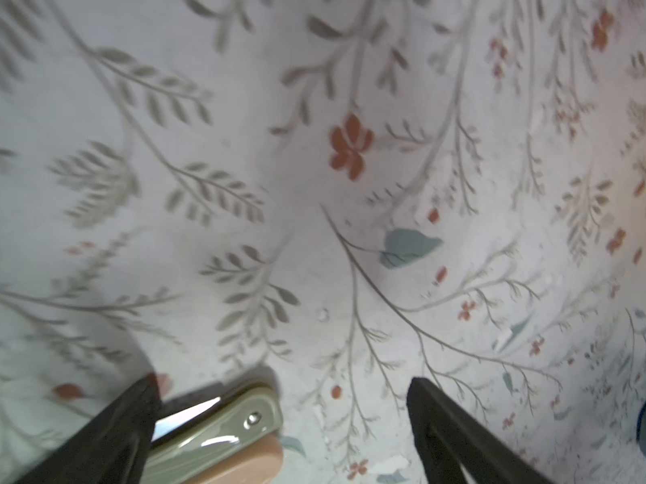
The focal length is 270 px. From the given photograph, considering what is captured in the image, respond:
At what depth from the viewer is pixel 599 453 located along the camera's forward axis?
0.926 feet

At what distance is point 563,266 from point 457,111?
116mm

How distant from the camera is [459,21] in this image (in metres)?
0.095

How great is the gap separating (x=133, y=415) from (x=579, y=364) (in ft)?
0.880

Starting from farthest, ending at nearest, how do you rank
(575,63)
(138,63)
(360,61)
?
(575,63), (360,61), (138,63)

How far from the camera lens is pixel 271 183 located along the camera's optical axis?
8.4 centimetres

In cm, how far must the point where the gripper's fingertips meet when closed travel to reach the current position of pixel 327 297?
3.5

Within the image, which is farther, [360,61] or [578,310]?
[578,310]

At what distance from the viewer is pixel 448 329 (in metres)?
0.142

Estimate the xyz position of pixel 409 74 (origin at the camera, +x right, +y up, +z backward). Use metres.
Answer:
(0.027, 0.052, -0.093)

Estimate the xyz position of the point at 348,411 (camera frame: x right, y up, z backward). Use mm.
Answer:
(11, -74, -130)

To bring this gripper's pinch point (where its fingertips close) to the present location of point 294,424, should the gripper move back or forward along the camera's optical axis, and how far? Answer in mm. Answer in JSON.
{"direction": "forward", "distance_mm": 24}

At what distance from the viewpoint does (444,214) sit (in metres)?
0.119

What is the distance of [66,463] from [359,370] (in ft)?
0.334

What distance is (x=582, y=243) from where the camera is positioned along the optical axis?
16.5cm

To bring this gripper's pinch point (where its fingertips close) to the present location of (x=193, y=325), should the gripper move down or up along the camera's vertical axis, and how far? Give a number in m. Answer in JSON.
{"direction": "up", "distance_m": 0.024}

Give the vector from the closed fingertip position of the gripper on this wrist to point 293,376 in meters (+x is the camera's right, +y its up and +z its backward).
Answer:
(0.000, -0.001, -0.015)

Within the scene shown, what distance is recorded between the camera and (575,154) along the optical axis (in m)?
0.141

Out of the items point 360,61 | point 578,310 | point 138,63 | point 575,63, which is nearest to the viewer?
point 138,63

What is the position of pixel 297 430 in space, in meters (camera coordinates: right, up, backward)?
(-0.012, -0.079, -0.120)

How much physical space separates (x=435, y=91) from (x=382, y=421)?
0.462 feet

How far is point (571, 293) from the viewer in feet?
0.583

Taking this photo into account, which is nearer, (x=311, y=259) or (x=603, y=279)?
(x=311, y=259)

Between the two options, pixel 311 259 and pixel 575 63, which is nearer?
pixel 311 259

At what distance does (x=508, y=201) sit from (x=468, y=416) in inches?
3.67

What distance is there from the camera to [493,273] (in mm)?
143

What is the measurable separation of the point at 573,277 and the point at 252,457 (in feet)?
0.626
